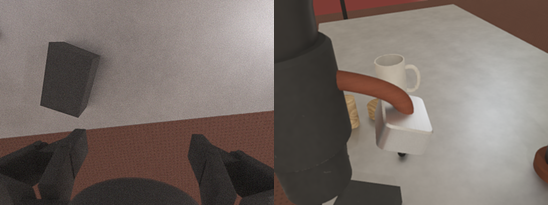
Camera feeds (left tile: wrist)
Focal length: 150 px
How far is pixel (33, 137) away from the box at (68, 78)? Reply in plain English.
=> roughly 1.322 m
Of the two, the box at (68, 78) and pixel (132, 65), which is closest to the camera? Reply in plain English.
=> The box at (68, 78) is closer.
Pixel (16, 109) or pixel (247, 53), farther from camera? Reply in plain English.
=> Pixel (16, 109) is deeper.
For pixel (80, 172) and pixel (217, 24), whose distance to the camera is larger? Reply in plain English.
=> It's pixel (80, 172).
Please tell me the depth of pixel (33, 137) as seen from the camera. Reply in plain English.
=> Pixel (33, 137) sits about 1.233 m away.
